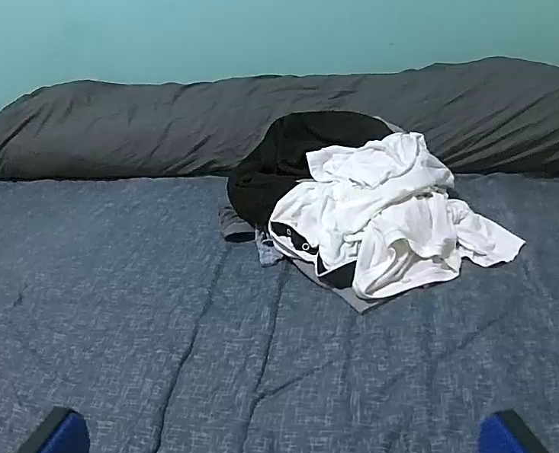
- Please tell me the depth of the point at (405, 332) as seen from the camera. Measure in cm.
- 59.7 centimetres
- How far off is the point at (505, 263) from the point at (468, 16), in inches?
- 30.6 inches
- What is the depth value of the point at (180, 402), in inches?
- 20.8 inches
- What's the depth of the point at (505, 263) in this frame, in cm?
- 70.7 centimetres
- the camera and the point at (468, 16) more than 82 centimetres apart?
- Yes
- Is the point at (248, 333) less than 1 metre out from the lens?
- Yes
